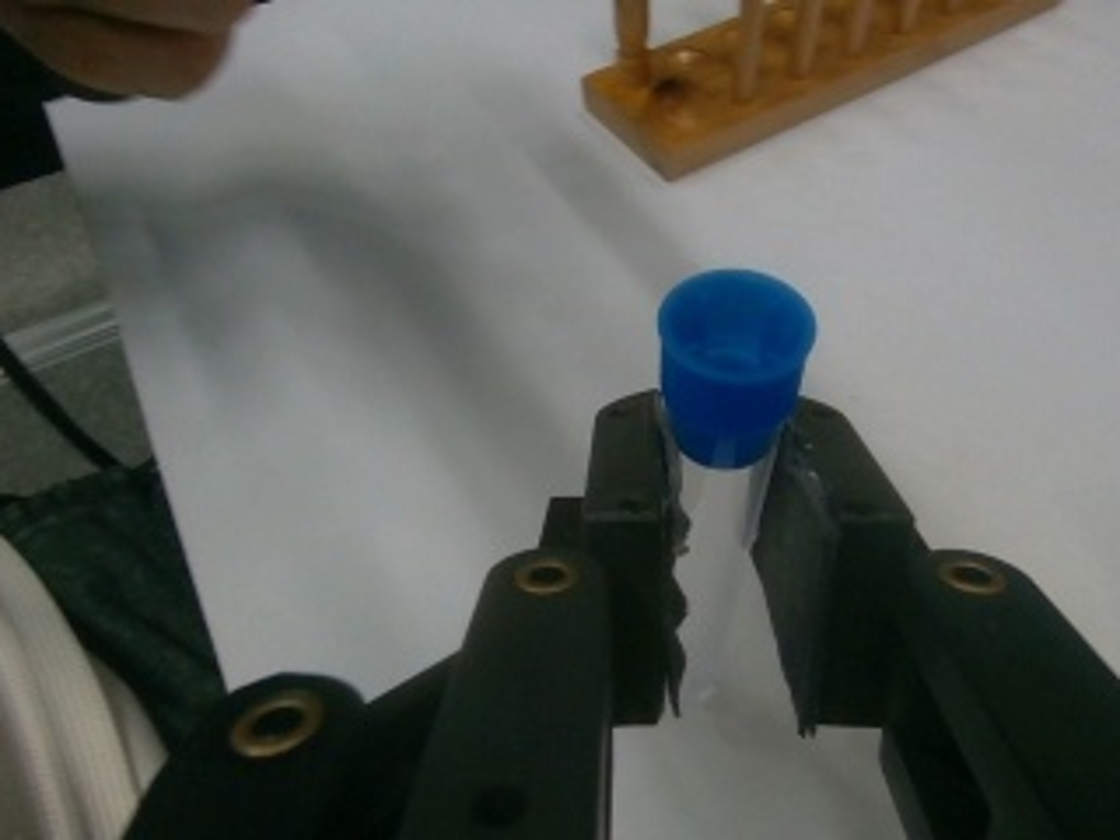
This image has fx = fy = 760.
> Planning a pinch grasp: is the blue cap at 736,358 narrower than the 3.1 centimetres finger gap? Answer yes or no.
Yes.
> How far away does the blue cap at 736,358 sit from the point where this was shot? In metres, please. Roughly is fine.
0.07
